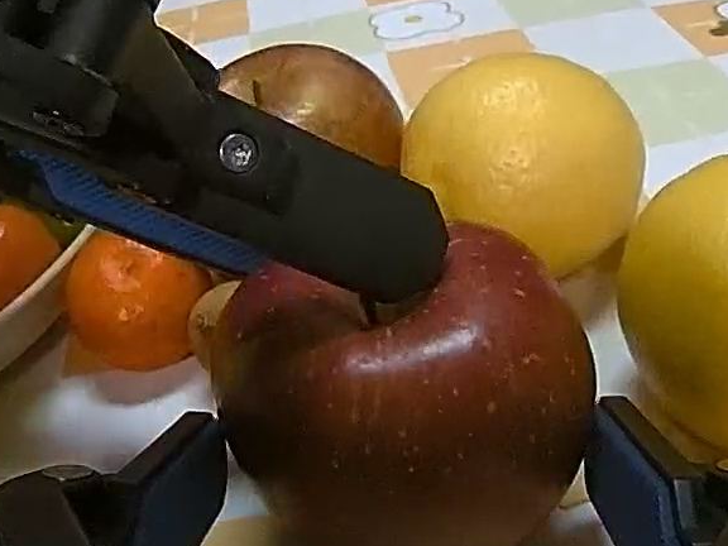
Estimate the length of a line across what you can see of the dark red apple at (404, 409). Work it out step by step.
Actual span ~ 5.3 cm
Endpoints: (232, 448), (593, 367)
Span in pixels = sqrt((593 - 232)**2 + (448 - 367)**2) = 370 px
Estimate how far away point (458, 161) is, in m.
0.211
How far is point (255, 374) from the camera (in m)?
0.129
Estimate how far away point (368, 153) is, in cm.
22.1
